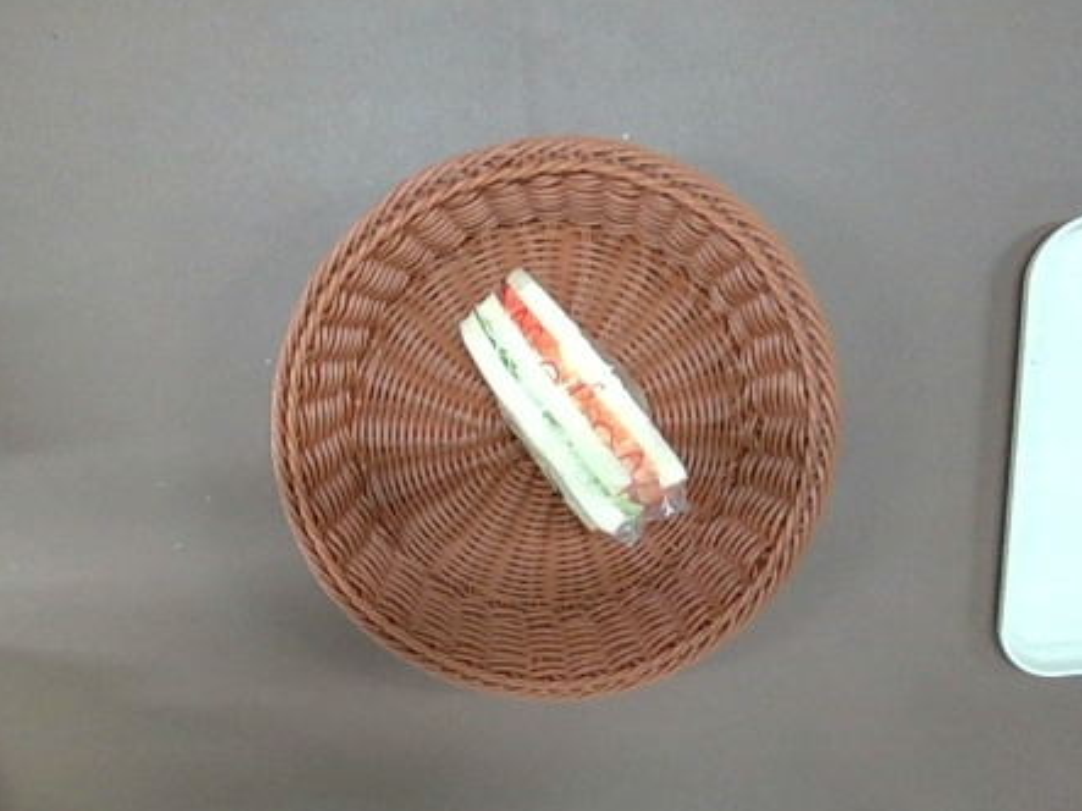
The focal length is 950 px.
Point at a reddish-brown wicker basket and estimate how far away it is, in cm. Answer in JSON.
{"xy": [367, 538], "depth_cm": 54.4}
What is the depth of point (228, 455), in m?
0.553
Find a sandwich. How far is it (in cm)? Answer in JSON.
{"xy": [570, 404], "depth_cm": 44.6}
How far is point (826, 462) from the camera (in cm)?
49.0
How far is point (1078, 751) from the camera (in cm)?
59.3
